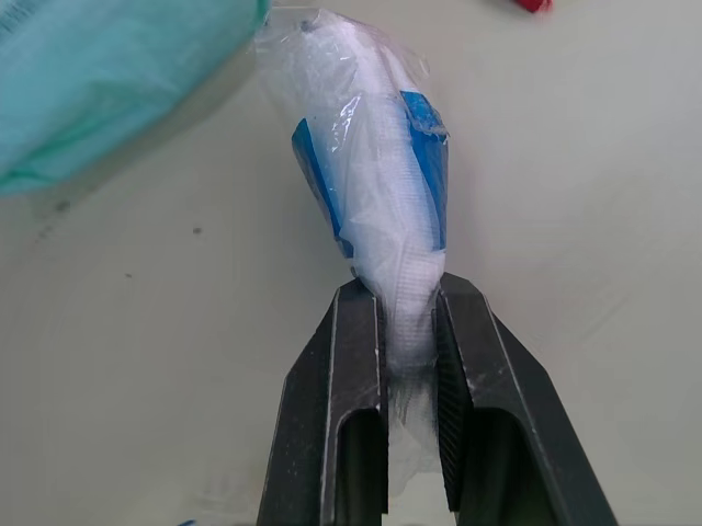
the surface at (406, 248) distance from viewpoint: 80 millimeters.
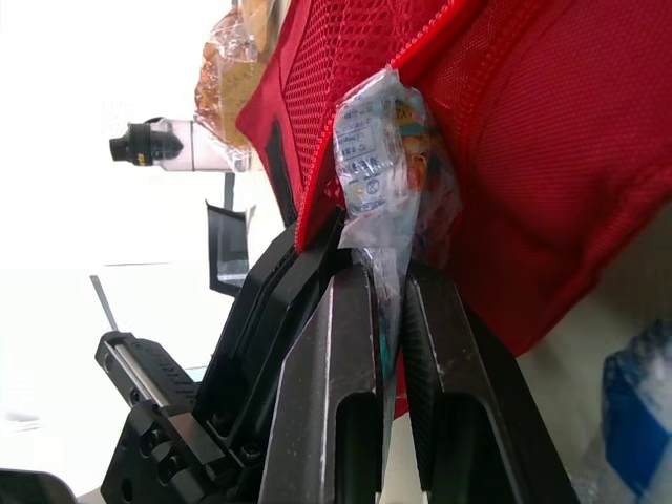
the packet located at (383, 137) distance from viewpoint: 81 millimeters.
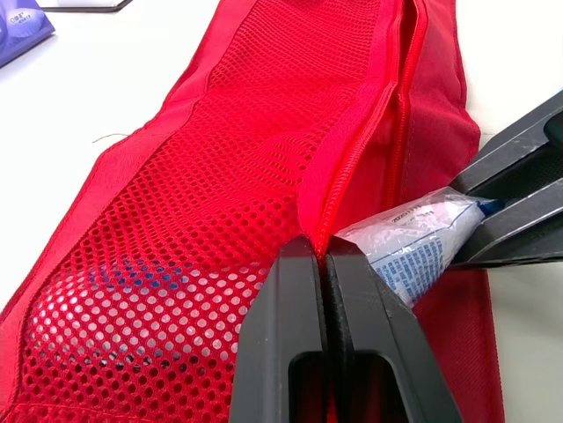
the surface at (169, 285) distance from viewpoint: 116 millimeters.
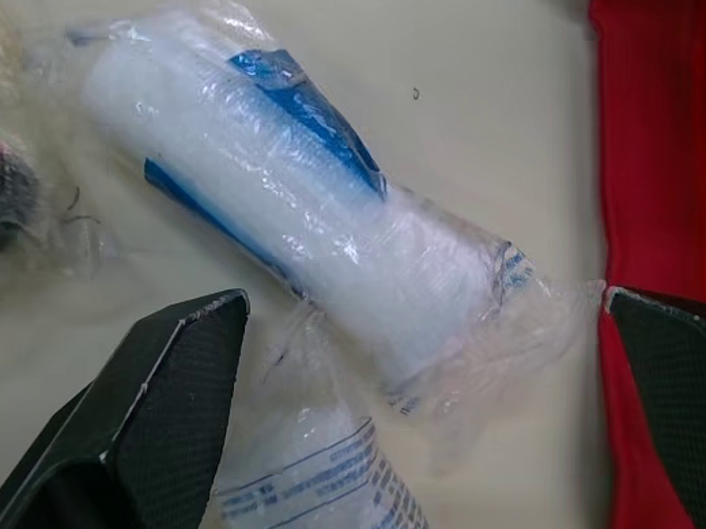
the white-and-blue wrapped roll located at (304, 212) distance from viewpoint: 105 millimeters.
